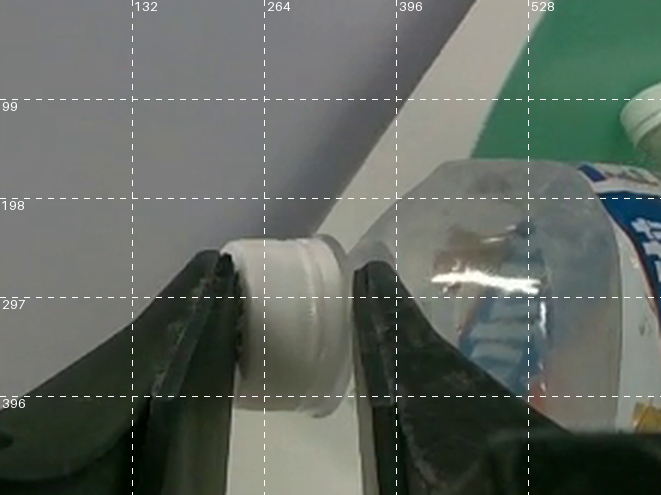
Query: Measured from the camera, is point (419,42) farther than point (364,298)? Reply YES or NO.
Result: YES
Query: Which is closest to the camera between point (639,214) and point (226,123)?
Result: Point (639,214) is the nearer one.
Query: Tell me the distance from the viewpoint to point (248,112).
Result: Close to 53.9 centimetres.
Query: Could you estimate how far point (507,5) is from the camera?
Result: It's 61.0 centimetres away.
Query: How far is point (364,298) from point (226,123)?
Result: Straight line: 41.1 centimetres.
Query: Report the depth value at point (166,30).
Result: Approximately 46.0 centimetres.
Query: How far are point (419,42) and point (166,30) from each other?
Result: I'd say 23.5 centimetres.
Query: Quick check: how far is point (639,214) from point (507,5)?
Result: Roughly 47.0 centimetres in a straight line.
